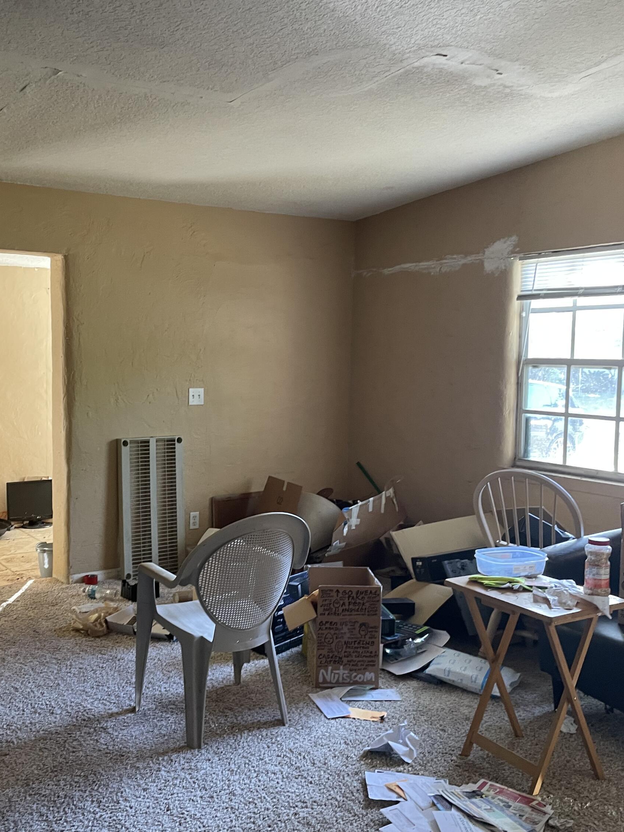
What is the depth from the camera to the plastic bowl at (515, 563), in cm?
317.0
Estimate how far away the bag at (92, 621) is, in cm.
439.6
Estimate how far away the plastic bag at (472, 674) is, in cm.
371.3
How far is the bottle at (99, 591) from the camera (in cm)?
492.1
